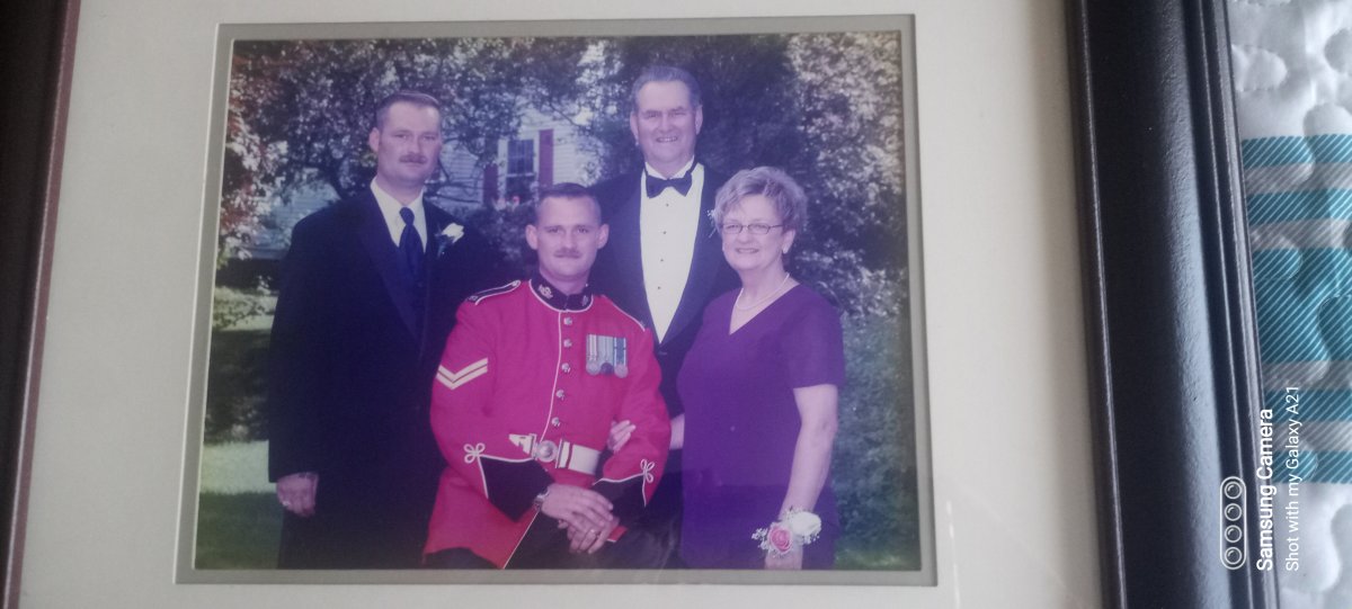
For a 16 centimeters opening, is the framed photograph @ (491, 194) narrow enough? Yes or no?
No

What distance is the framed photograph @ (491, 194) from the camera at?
I'd say 0.396 meters.

